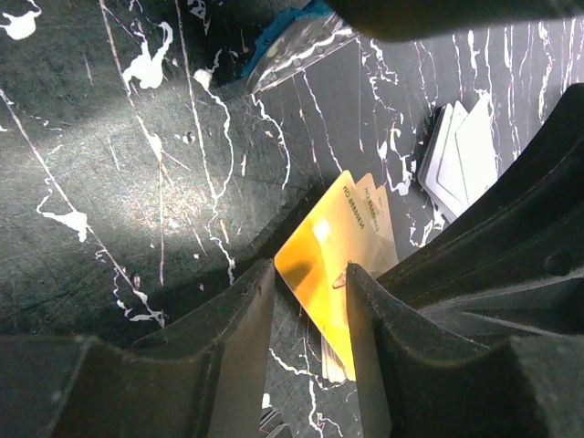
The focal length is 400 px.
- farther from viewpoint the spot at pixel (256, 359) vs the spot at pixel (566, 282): The spot at pixel (566, 282).
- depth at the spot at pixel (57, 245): 4.1 inches.
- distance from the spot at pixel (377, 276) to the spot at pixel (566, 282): 3.2 inches.
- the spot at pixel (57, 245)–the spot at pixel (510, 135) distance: 14.1 inches.
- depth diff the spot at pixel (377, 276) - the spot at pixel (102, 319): 3.3 inches.
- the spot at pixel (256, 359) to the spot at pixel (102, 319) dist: 1.8 inches.
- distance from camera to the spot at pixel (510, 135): 13.4 inches.
